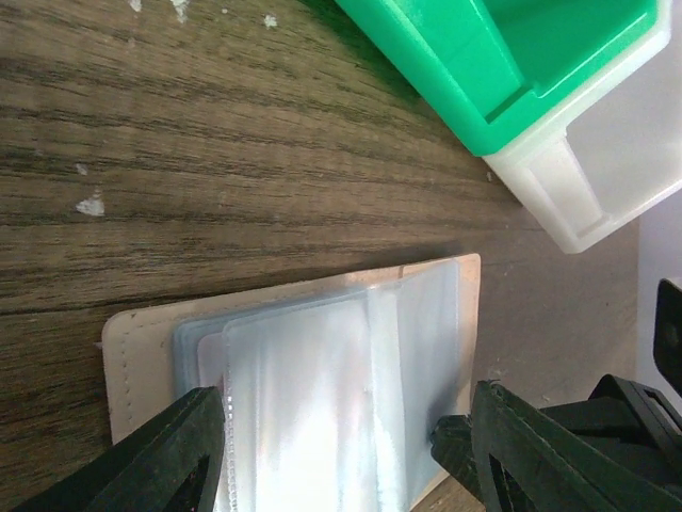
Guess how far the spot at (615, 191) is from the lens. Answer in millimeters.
229 millimeters

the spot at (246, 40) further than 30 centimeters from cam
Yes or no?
no

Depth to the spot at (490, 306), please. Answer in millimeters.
231 millimeters

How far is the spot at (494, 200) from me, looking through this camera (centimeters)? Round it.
23 centimeters

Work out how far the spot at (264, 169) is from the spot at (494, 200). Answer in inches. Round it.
6 inches

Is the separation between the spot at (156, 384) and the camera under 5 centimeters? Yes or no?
no

